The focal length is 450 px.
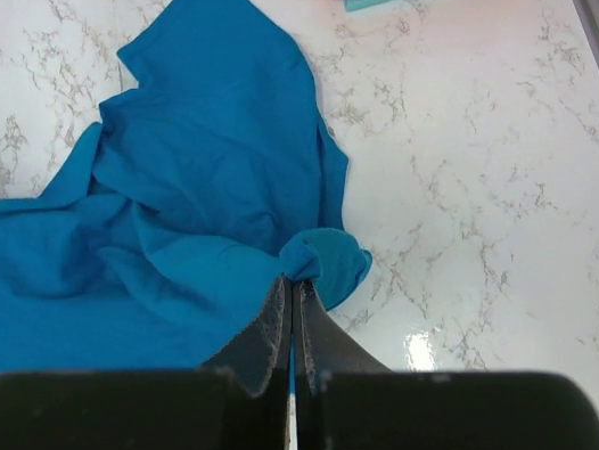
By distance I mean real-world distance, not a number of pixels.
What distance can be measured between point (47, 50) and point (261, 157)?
340mm

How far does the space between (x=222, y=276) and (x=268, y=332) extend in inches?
11.21

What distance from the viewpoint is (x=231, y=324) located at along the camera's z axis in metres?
0.409

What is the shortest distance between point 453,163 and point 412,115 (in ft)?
0.220

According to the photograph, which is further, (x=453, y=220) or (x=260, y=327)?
(x=453, y=220)

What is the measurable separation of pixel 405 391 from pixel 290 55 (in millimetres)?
510

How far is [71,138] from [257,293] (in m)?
0.339

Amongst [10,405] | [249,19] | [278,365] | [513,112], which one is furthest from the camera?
[249,19]

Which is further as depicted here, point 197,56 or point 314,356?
point 197,56

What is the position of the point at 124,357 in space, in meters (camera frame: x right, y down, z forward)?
(-0.174, 0.132, 0.440)

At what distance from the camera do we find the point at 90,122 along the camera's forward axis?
21.09 inches

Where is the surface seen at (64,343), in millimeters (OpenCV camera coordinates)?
(-241, 121, 451)

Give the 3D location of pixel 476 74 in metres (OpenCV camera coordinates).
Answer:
(0.186, -0.158, 0.467)

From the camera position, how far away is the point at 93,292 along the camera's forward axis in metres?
0.462

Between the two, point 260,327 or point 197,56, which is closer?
point 260,327

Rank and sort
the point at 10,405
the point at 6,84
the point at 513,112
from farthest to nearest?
1. the point at 6,84
2. the point at 513,112
3. the point at 10,405

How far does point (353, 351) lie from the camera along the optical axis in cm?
8.6

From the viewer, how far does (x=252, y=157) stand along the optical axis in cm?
47.5

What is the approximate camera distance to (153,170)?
1.612 ft

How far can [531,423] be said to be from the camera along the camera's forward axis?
0.103ft

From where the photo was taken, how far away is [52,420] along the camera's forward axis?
32 millimetres

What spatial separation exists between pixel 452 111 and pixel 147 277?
0.356m

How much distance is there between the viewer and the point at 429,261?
0.433 metres
